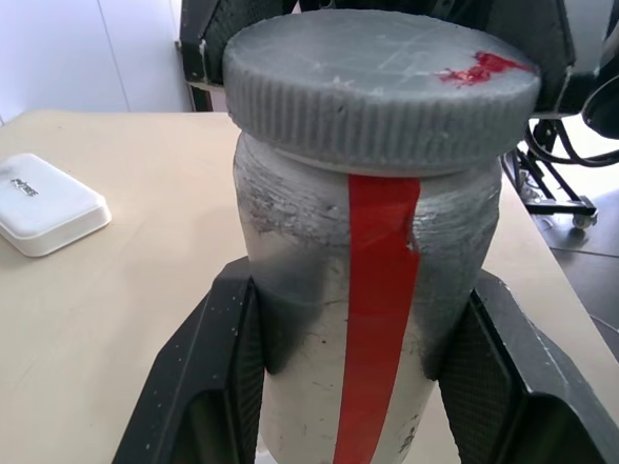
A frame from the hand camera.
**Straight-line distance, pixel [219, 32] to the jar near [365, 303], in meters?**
~0.046 m

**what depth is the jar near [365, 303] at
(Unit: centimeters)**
~6.2 cm

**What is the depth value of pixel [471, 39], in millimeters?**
~67 mm

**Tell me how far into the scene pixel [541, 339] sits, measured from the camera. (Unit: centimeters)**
~6.3 cm

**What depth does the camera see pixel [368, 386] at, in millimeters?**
~74 mm

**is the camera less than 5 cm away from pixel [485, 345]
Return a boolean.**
false

